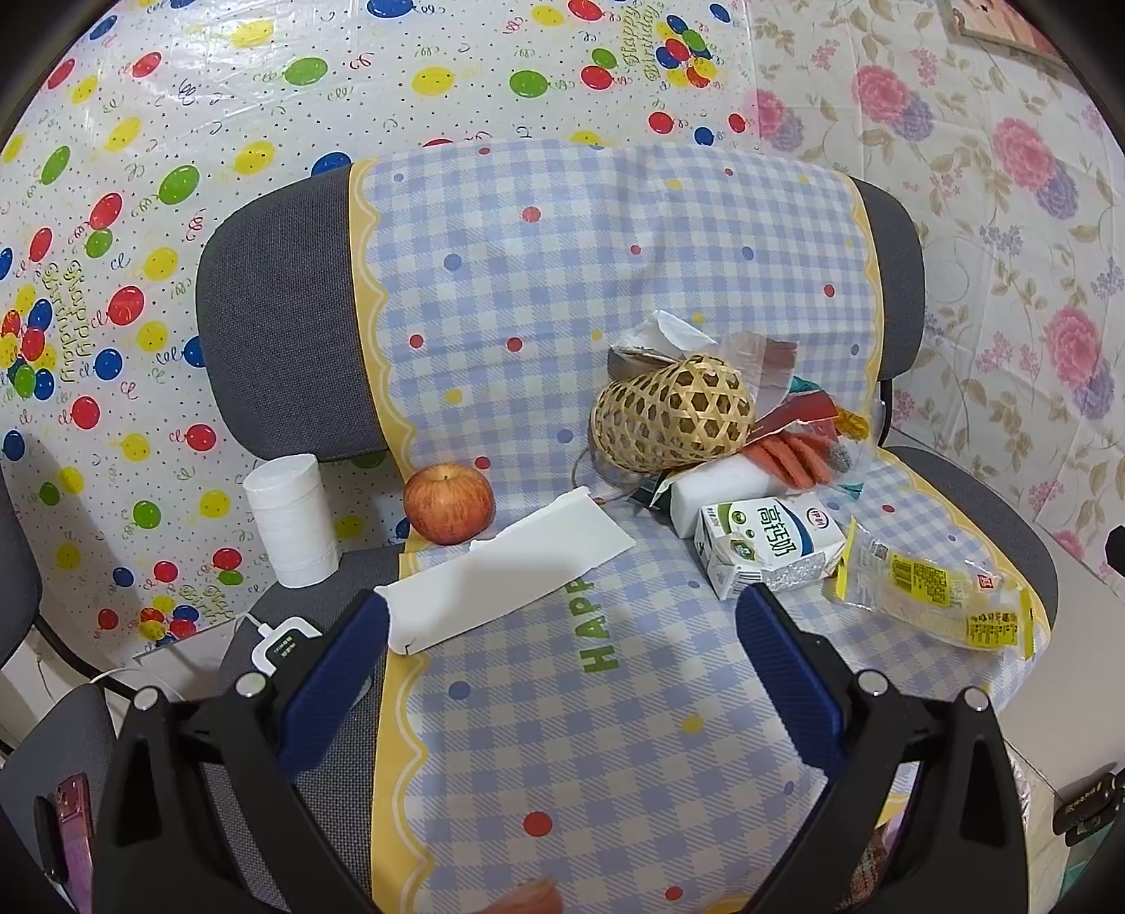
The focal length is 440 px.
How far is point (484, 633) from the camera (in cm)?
29.8
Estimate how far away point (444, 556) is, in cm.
36.5
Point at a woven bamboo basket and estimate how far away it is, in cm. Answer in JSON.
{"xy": [685, 414], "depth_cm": 26.6}
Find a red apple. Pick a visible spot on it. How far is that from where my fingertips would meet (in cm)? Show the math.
Where the fingertips would meet: at (560, 588), depth ≈ 13.1 cm
Red apple: at (447, 499), depth ≈ 36.1 cm
Forward = object depth − fingertip depth = 36.1 − 13.1 = 23.0 cm
Right of the fingertips ≈ -9.7 cm
Down from the fingertips ≈ -1.4 cm
Straight-line distance = √(forward² + right² + down²) = √(23.0² + (-9.7)² + (-1.4)²) = 25.0 cm
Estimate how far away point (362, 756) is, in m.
0.212
